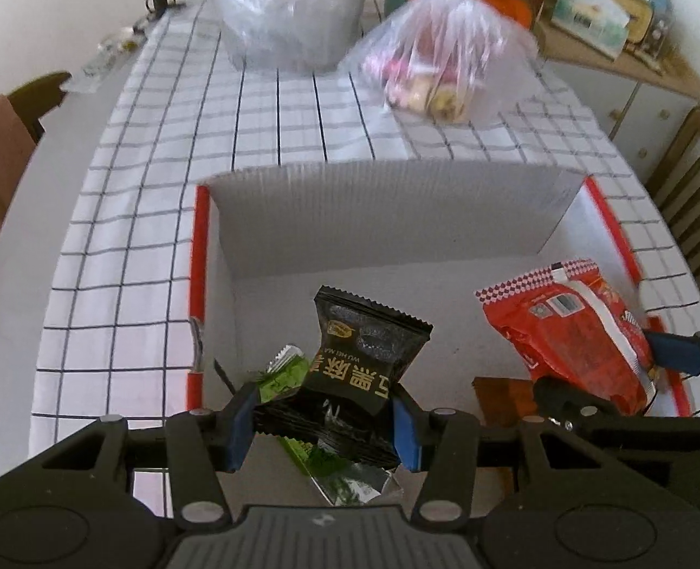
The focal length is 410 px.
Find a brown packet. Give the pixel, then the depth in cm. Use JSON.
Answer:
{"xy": [499, 394], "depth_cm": 24.9}

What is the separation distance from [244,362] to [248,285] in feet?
0.208

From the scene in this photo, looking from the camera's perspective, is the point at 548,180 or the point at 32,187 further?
the point at 32,187

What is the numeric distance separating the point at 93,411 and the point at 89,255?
14.6 cm

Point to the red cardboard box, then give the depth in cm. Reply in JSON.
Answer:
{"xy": [198, 280], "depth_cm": 19.4}

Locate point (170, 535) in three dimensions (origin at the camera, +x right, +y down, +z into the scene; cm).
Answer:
(-2.8, 4.0, 5.1)

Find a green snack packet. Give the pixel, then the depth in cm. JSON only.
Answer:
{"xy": [322, 462], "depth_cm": 22.7}

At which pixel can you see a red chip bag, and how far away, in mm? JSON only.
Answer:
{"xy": [576, 335], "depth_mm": 172}

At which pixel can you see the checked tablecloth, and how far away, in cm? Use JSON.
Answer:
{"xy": [154, 206], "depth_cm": 34.7}

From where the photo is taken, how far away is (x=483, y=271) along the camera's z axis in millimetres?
331

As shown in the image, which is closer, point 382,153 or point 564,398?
point 564,398

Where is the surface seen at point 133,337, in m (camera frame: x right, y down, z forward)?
(-0.167, 0.040, 0.280)

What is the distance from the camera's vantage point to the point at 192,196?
355 mm

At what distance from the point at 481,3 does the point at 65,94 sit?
62.6 cm

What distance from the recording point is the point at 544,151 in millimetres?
434

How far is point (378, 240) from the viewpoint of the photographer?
11.74 inches

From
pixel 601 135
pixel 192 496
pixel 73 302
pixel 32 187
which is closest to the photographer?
pixel 192 496

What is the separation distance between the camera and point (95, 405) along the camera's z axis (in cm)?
24.8

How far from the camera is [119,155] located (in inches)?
15.03

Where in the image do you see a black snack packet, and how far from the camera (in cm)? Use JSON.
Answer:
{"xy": [361, 363], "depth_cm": 14.5}

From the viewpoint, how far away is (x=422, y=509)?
60 mm

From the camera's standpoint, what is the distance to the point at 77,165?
37.7cm

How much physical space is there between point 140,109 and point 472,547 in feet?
1.749
